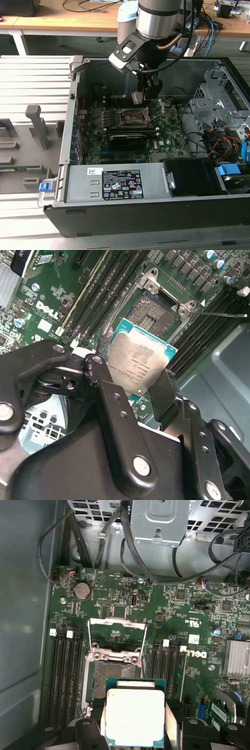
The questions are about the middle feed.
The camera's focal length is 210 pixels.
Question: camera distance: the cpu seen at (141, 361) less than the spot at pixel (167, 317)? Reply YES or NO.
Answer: YES

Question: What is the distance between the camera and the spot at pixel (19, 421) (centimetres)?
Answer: about 6.0cm

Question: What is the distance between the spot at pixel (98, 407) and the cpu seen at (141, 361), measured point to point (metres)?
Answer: about 0.070m

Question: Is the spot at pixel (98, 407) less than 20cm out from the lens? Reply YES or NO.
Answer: YES

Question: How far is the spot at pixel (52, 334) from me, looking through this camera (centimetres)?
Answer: about 24.9cm

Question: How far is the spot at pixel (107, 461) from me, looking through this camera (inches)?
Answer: about 2.6in

